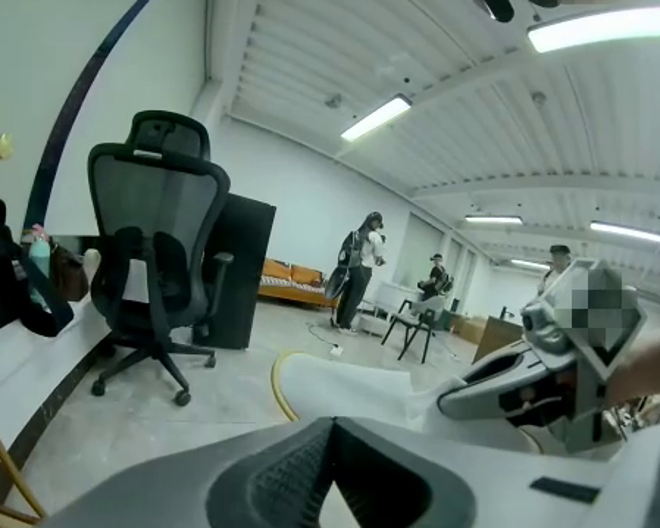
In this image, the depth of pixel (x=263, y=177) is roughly 139.6 inches.
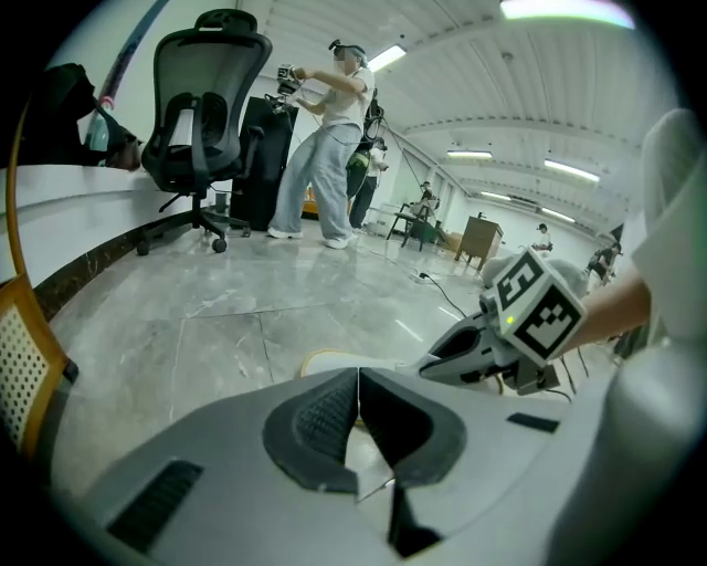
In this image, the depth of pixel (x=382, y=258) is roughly 49.0 inches.
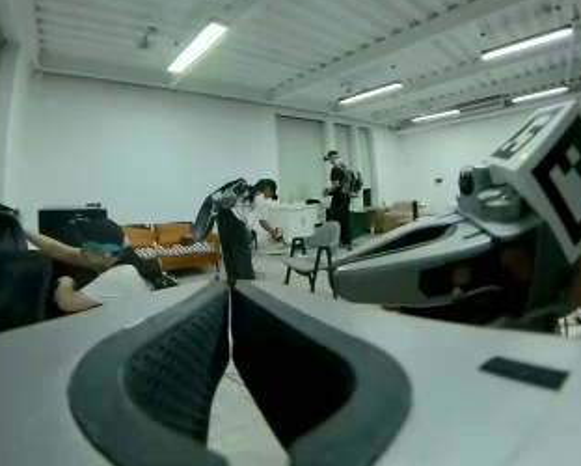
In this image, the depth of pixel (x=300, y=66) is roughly 145.4 inches.
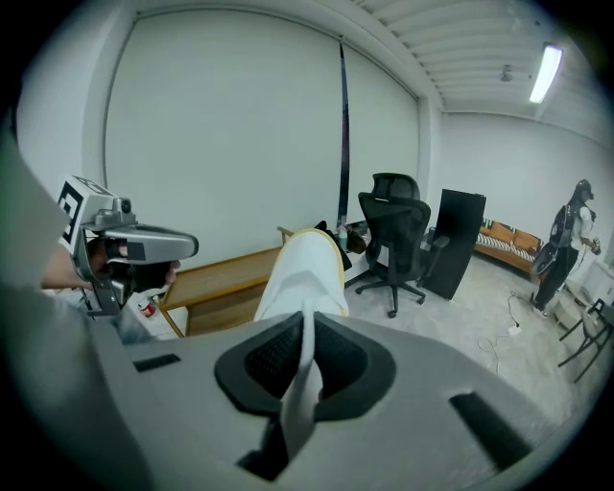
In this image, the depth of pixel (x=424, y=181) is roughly 76.9 inches.
